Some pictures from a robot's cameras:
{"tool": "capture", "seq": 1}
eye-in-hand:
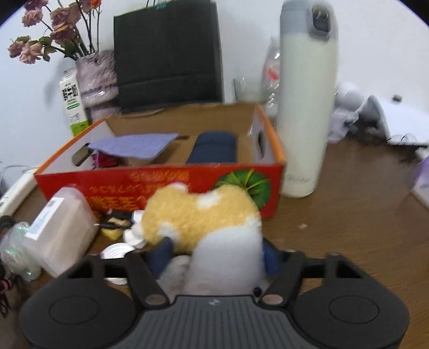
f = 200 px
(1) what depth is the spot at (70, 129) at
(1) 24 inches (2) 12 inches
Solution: 1
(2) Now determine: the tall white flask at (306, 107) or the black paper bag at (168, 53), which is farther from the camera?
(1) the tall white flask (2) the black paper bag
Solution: 2
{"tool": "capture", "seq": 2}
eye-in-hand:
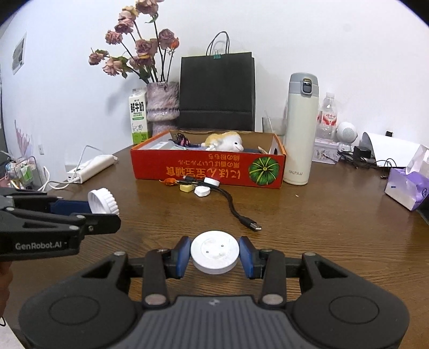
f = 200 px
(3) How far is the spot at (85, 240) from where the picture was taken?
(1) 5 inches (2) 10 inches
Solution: 2
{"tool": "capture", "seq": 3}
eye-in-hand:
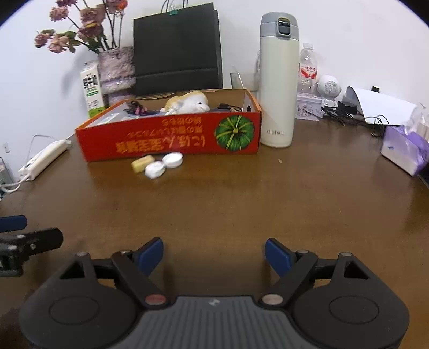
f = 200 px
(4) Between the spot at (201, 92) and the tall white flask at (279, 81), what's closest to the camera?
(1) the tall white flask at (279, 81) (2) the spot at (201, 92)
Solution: 1
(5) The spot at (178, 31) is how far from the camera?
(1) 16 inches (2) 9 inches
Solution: 1
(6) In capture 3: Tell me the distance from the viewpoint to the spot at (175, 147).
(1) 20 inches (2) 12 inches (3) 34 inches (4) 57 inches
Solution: 2
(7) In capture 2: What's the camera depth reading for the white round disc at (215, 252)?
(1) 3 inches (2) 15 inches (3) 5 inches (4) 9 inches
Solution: 3
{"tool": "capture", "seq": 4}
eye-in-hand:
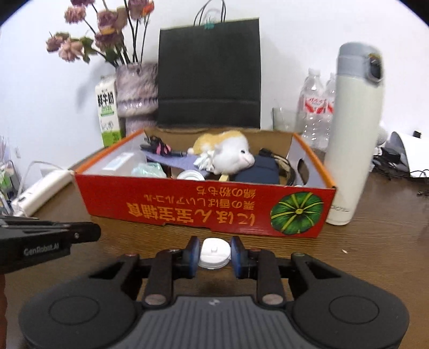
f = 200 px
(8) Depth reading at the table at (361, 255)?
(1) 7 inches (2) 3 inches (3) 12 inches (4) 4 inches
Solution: 1
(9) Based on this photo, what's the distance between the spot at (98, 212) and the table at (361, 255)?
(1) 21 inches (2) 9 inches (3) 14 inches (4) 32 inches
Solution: 3
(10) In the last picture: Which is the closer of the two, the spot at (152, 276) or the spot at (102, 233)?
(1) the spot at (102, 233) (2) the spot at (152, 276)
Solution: 2
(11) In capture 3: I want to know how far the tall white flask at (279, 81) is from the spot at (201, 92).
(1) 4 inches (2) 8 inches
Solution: 2
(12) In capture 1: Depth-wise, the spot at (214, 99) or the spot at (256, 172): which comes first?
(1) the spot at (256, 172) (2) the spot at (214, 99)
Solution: 1
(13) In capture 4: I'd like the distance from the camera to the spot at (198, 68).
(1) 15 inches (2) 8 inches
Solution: 1
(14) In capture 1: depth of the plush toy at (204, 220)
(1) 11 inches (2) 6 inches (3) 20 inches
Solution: 2
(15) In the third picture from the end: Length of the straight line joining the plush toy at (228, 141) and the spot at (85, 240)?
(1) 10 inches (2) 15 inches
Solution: 2
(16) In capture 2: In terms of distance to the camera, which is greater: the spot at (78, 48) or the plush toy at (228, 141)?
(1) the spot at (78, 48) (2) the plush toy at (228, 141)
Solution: 1
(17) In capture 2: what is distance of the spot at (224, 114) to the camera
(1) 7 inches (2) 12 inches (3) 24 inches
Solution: 3
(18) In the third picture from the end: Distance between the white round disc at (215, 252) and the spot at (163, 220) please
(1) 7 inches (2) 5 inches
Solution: 1
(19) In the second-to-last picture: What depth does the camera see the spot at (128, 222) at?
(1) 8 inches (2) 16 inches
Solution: 1
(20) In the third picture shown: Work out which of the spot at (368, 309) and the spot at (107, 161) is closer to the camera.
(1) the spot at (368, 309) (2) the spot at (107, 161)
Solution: 1
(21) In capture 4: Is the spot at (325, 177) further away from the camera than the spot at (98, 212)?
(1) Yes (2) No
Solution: 2
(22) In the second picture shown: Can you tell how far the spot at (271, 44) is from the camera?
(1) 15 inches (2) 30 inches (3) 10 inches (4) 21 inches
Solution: 4
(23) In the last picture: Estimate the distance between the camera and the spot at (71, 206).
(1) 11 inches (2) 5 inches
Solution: 1
